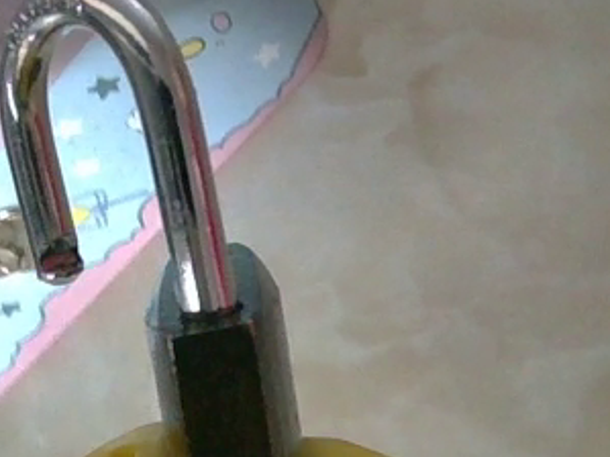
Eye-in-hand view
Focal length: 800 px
the spot at pixel 390,88 observed depth (centimeters) = 18.0
the spot at pixel 490,92 depth (centimeters) = 16.5
Euclidean distance the spot at pixel 525,37 to the spot at pixel 88,449 (centimeters) = 15.7
the spot at pixel 509,121 range from camera (centimeters) = 16.2
estimated depth of the spot at pixel 88,449 (centimeters) = 22.3
the spot at pixel 331,241 distance to camera (centimeters) = 18.4
